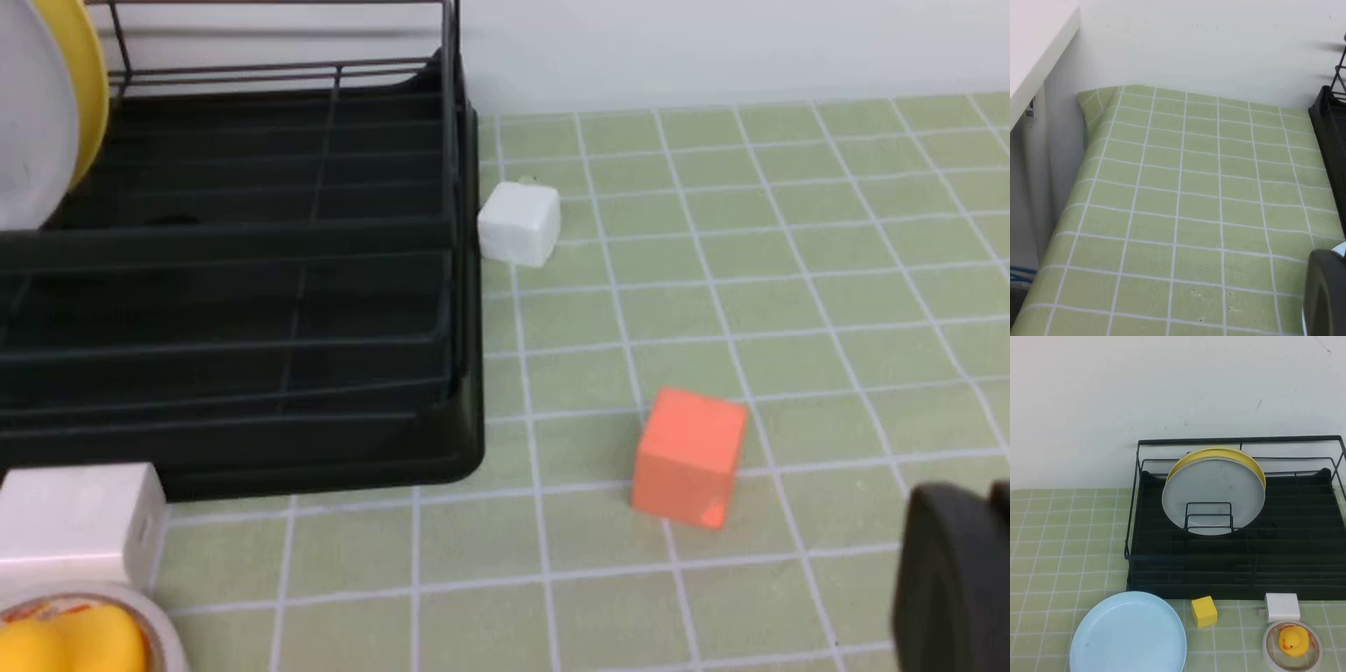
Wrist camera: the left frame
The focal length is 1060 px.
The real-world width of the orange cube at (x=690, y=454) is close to 38 mm.
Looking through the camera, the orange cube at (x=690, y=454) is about 411 mm away.
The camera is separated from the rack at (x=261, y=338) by 488 mm.
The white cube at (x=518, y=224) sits 545 mm from the camera.
